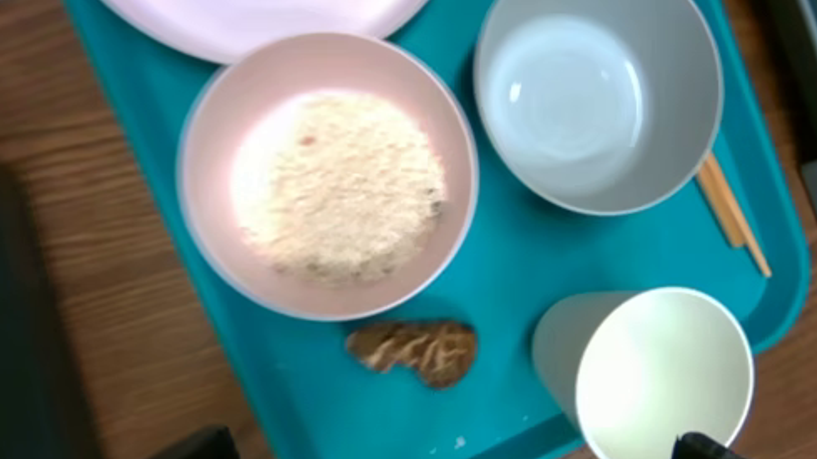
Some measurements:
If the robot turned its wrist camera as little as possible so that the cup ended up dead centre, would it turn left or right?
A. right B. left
A
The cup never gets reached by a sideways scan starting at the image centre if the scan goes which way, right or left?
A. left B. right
A
